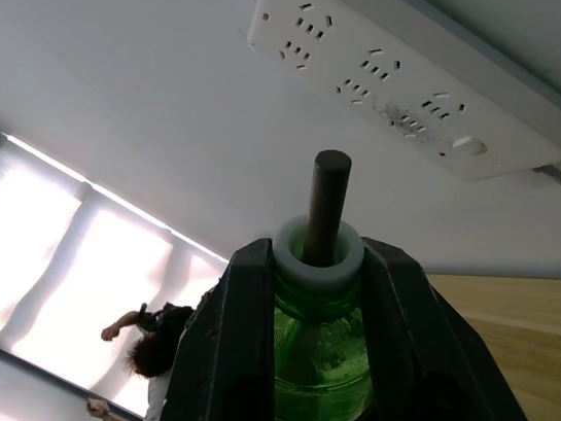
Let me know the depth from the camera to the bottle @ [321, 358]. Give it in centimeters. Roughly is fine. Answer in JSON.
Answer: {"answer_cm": 10}
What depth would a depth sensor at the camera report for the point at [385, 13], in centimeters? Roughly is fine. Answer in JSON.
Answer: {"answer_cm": 18}
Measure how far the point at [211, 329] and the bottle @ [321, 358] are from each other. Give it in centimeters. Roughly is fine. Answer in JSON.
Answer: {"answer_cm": 4}
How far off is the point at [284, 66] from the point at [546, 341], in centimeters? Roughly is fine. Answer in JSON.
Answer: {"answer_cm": 32}
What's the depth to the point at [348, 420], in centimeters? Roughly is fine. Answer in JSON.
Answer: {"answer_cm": 11}
